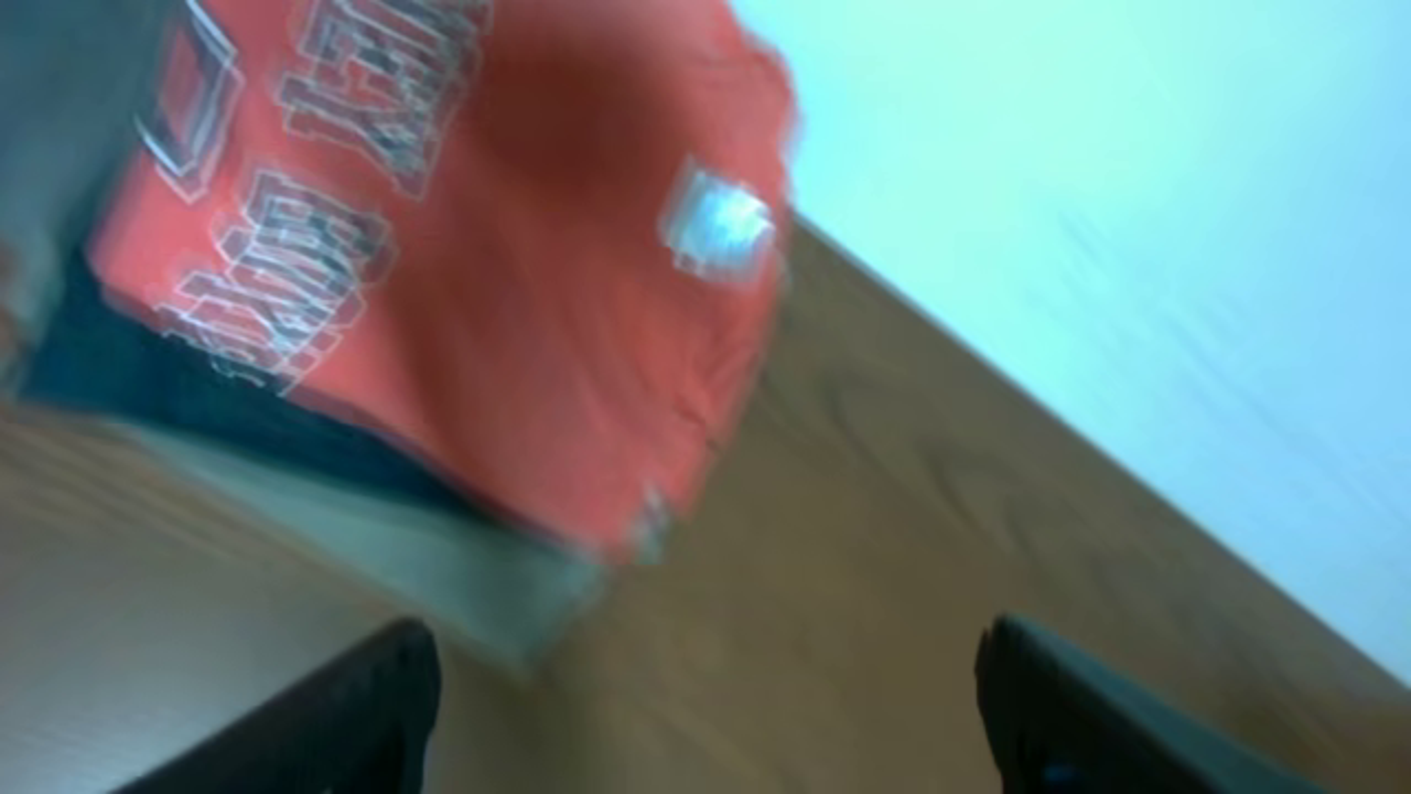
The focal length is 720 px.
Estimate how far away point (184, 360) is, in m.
0.271
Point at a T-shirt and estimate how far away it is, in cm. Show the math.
Location: (448, 221)
Opposite edges: (161, 95), (770, 317)
Size in pixels = sqrt((770 - 161)^2 + (317 - 95)^2) = 648 px
Physical size ≈ 24.3 cm
Distance = focal length * physical size / size in pixels = 720 * 24.3 / 648 = 27.0 cm
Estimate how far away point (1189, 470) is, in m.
0.623
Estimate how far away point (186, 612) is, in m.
0.315
